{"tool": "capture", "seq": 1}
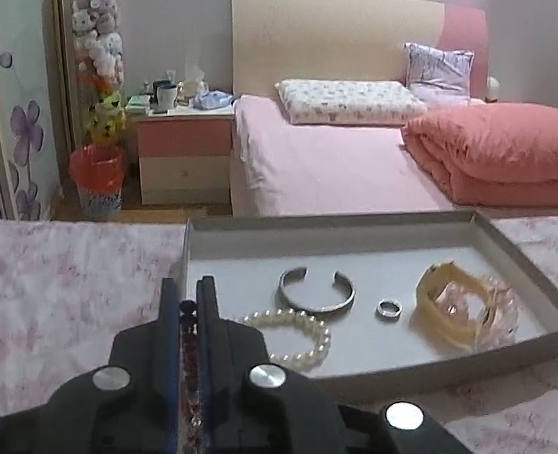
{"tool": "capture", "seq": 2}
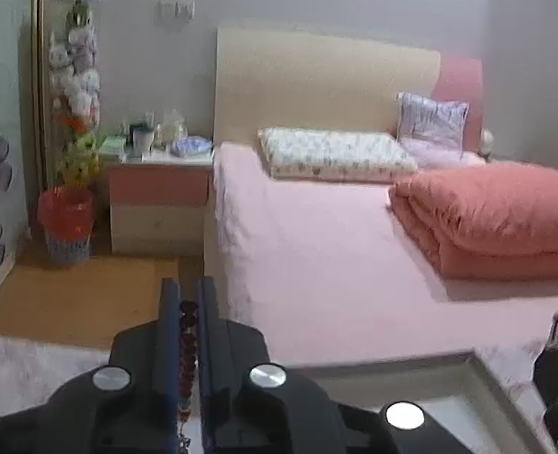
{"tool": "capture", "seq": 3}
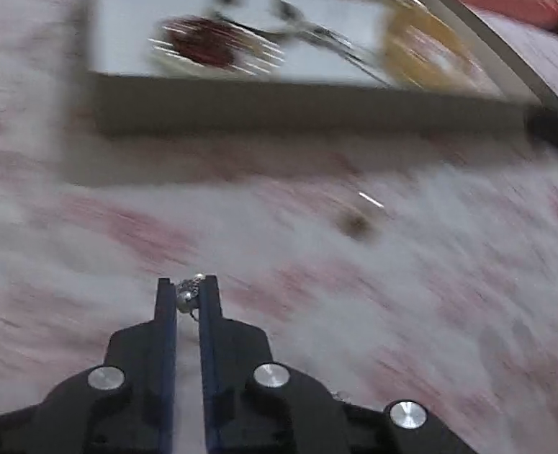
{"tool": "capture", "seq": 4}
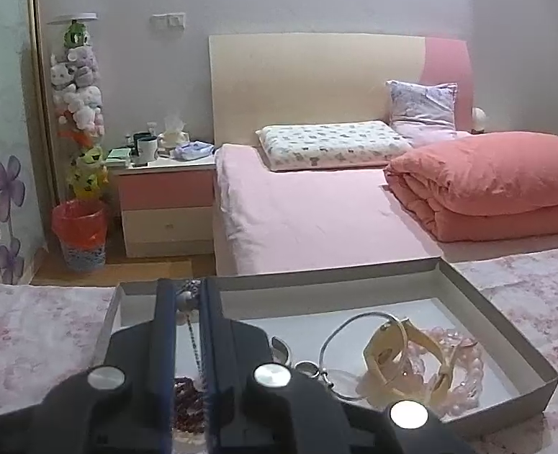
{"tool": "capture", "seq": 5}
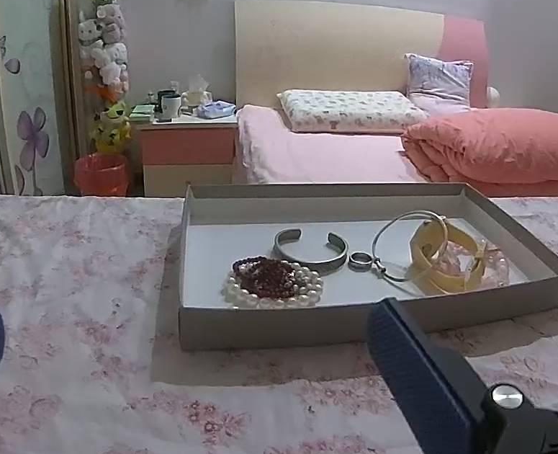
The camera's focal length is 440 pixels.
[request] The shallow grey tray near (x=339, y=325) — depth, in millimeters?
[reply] It's 282 mm away.
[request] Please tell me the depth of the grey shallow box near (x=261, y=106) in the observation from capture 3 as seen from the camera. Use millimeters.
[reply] I'd say 202 mm.
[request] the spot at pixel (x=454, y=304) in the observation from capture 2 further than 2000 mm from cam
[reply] No.
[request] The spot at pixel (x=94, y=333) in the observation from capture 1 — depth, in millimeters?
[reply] The camera is 313 mm from the spot at pixel (x=94, y=333) in the observation from capture 1.
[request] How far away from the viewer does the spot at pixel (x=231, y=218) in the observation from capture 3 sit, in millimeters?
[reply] Somewhere near 181 mm.
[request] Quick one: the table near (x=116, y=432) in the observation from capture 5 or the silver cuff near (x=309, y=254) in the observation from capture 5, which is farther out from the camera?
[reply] The silver cuff, it's more distant.
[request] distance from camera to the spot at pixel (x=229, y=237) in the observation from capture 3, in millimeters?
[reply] The spot at pixel (x=229, y=237) in the observation from capture 3 sits about 175 mm away.
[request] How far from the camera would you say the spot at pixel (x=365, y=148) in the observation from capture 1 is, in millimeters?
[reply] The depth is 1601 mm.
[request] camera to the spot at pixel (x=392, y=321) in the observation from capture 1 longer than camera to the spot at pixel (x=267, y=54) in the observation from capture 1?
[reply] No.
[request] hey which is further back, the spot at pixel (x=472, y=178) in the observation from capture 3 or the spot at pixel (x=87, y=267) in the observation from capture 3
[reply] The spot at pixel (x=472, y=178) in the observation from capture 3, by depth.
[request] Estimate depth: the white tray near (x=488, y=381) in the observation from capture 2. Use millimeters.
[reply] Looks like 340 mm.
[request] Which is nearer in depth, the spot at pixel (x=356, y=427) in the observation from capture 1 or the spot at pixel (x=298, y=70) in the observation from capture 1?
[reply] That's the spot at pixel (x=356, y=427) in the observation from capture 1.
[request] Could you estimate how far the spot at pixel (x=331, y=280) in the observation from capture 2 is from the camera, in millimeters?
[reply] 1119 mm from the camera.
